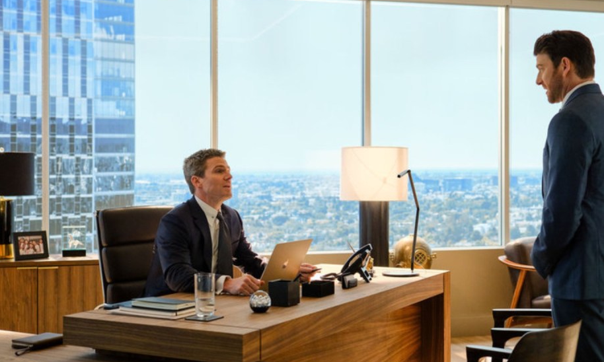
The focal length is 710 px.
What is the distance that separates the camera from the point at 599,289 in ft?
8.34

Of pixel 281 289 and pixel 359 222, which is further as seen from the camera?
pixel 359 222

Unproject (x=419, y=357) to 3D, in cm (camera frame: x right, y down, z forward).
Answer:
(62, 93, 372)

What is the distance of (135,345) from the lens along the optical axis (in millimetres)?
2335

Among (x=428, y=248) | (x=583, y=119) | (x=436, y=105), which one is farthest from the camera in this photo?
(x=436, y=105)

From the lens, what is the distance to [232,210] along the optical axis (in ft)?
12.2

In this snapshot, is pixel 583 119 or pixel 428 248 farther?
pixel 428 248

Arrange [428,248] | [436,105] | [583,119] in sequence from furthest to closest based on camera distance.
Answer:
[436,105] → [428,248] → [583,119]

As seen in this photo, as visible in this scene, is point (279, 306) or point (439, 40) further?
point (439, 40)

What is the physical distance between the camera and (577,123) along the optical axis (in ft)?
8.30

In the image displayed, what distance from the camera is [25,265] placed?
4.57 metres

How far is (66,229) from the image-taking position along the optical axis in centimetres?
536

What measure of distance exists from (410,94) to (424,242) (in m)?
1.43

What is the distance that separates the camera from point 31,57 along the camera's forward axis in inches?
209

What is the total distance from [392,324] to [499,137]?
3.22 metres

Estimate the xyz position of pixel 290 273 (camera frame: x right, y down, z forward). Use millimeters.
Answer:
(-48, 382, 2954)

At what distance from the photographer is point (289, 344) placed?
2393 millimetres

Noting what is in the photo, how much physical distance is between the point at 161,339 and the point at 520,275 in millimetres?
3498

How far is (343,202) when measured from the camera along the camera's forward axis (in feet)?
19.4

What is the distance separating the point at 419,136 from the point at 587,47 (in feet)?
10.9

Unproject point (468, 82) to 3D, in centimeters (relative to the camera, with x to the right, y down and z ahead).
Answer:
(142, -84, 609)

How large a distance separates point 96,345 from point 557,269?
168 cm

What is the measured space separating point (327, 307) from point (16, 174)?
277cm
